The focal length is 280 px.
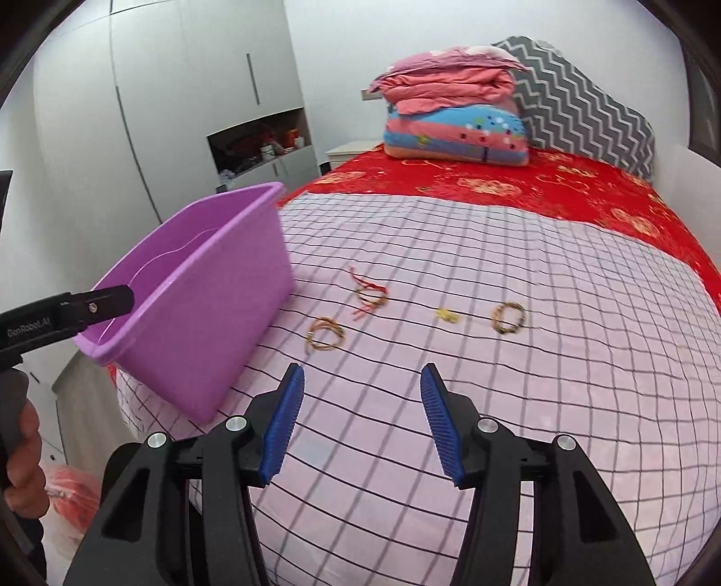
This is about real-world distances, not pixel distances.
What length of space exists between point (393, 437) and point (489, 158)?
1.106 metres

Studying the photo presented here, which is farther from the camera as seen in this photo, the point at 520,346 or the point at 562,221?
the point at 562,221

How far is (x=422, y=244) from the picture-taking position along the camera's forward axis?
1.775 feet

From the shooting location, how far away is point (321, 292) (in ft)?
1.515

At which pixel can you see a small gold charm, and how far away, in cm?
(447, 315), 38.8 cm

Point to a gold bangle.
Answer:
[325,333]

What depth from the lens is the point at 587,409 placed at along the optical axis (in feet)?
0.767

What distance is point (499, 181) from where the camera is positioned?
0.819 meters

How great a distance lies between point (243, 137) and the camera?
1.844 meters

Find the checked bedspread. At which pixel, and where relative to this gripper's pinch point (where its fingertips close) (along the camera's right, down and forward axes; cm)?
(518, 388), offset (18.5, 6.1, 15.5)

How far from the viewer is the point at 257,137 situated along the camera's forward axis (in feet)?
6.409

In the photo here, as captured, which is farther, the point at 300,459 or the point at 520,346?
the point at 520,346

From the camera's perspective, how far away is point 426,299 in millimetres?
419

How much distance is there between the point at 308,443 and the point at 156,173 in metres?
1.684

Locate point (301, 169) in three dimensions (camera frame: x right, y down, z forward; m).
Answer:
(-0.534, -1.203, 2.174)

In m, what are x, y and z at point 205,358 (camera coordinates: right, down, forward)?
(-0.186, 0.060, 0.287)

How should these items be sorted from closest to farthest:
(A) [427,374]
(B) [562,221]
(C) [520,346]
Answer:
(A) [427,374] < (C) [520,346] < (B) [562,221]

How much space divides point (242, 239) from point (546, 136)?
5.734 feet

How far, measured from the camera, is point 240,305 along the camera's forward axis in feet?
1.119

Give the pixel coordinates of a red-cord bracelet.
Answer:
[370,294]

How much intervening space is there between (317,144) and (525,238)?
2.247m

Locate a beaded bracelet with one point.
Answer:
(509,317)
